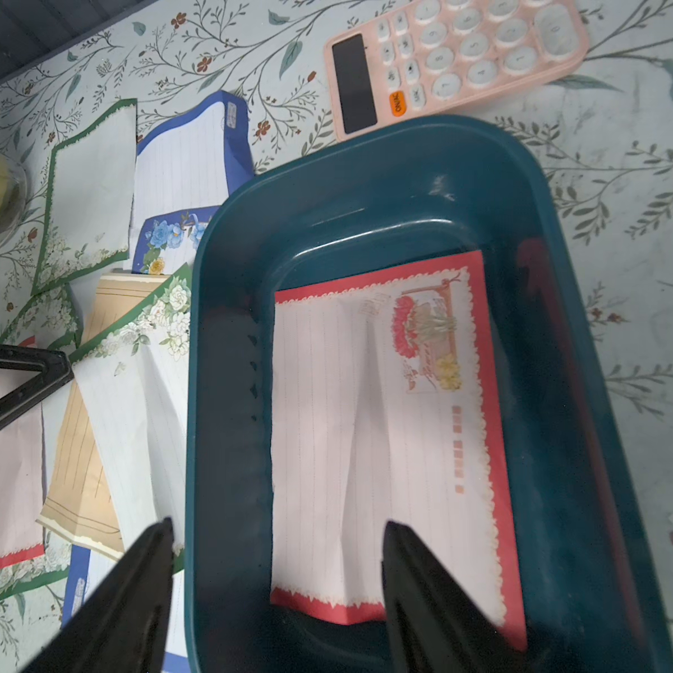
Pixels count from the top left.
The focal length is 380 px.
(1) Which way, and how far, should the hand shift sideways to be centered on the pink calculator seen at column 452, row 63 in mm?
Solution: 102 mm right.
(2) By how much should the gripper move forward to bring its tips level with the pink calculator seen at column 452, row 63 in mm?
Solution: Roughly 210 mm.
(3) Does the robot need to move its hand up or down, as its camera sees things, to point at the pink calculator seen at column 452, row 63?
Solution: Up.
